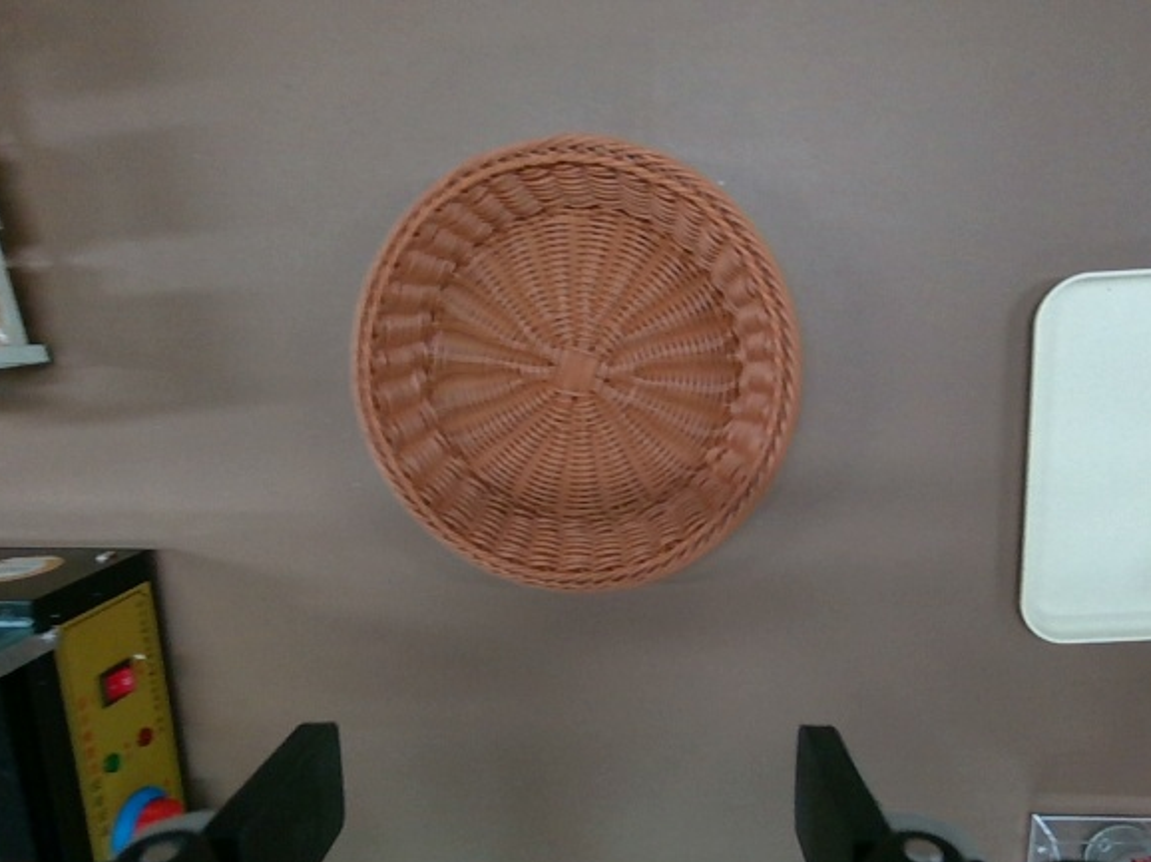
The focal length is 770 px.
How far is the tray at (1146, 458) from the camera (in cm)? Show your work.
Actual size ≈ 26.7 cm
Edge pixels: (1142, 269), (1142, 640)
Size in the image = 640 − 269 = 371 px
Depth = focal length × actual size / size in the image = 770 × 26.7 / 371 = 55.4 cm
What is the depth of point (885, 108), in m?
0.51
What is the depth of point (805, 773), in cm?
13.7
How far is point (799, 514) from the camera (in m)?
0.57
